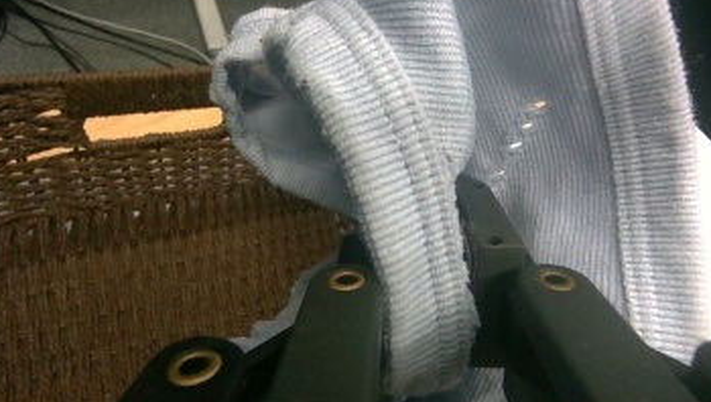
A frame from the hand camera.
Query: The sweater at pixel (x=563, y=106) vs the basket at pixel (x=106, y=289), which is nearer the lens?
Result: sweater
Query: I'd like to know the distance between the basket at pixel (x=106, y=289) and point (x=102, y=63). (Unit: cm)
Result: 124.7
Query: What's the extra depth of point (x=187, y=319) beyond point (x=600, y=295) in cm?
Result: 22.7
